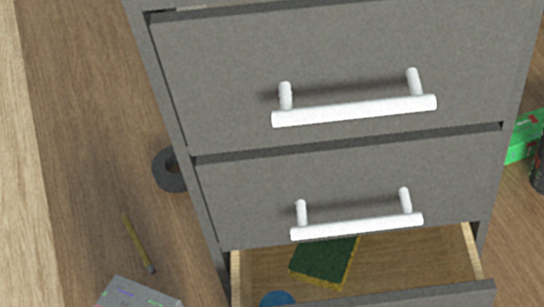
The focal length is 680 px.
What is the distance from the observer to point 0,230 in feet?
5.70

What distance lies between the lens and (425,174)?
57.5cm

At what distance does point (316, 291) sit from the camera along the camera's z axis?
2.557 ft

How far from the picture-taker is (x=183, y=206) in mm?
888

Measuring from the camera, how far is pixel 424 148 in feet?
1.79

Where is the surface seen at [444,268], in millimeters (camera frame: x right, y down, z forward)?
(199, 133, 777)

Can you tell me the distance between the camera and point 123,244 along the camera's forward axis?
86.3cm

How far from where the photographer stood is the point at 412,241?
0.80 m

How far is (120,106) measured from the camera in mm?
1007

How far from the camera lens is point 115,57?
42.25 inches
